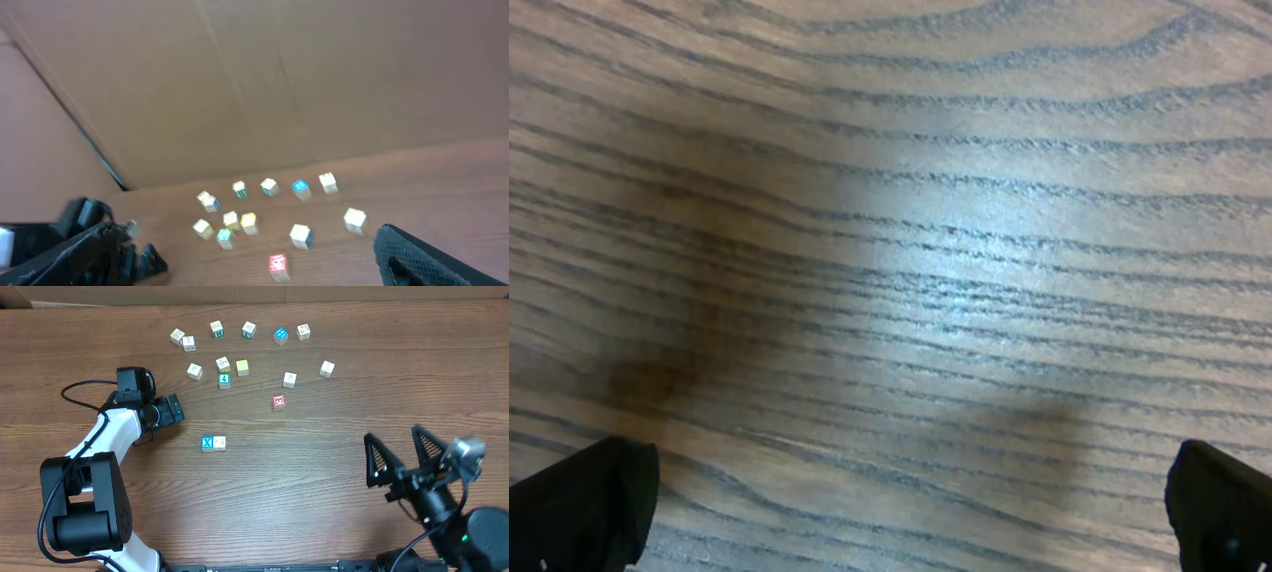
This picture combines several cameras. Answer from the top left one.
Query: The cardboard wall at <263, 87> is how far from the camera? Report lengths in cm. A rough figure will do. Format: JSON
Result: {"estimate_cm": 66}
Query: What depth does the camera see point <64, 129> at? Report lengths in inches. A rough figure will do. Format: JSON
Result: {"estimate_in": 39}
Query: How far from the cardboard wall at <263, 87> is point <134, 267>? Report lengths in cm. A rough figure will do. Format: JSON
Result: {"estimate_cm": 49}
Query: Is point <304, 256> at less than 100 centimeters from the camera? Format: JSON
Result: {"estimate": true}
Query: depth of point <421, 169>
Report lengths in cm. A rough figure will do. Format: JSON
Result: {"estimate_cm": 56}
